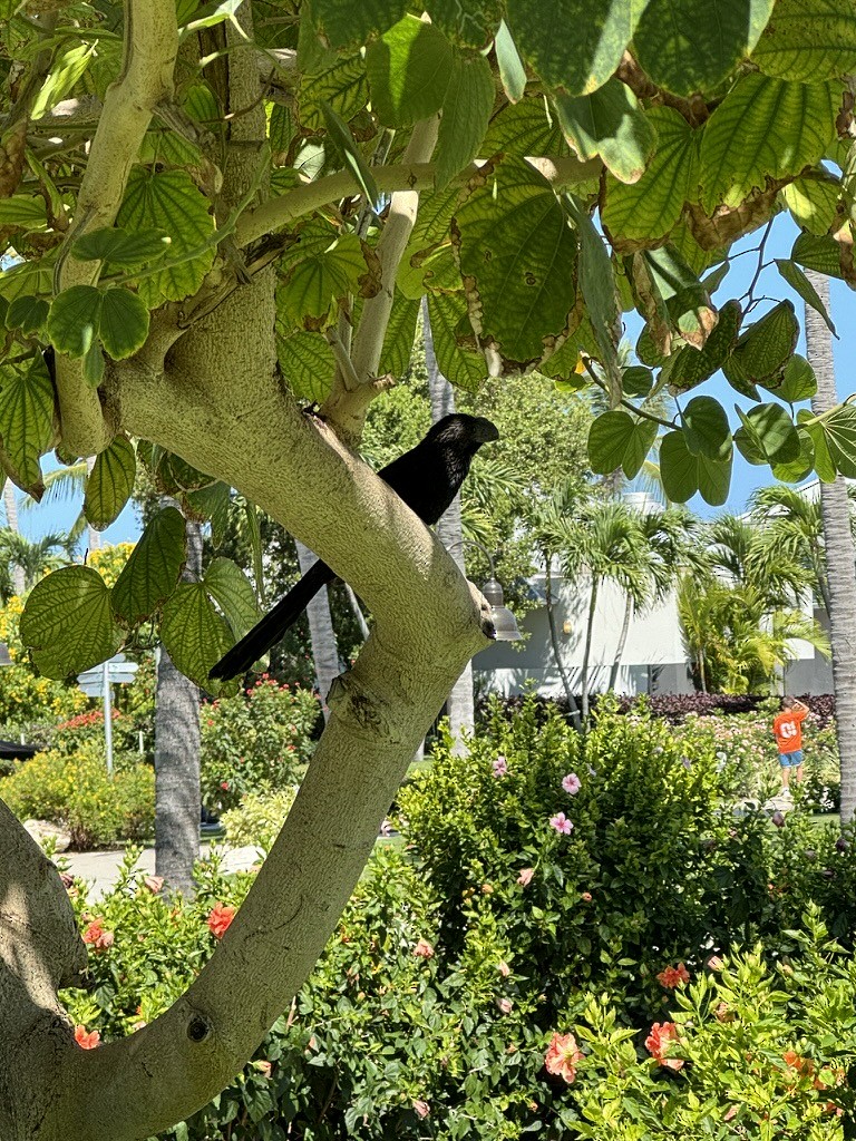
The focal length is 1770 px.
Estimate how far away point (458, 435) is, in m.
2.565
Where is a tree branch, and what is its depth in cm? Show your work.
Position in the image: (386, 184)
Edges: (239, 222), (599, 159)
Apparent span = sqrt((599 - 239)^2 + (222 - 159)^2) = 365 px
Actual span: about 38.0 cm
Distance = focal length * actual span / apparent span = 1770 * 38.0 / 365 = 184.3 cm
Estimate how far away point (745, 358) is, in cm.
197.6
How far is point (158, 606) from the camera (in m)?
2.101
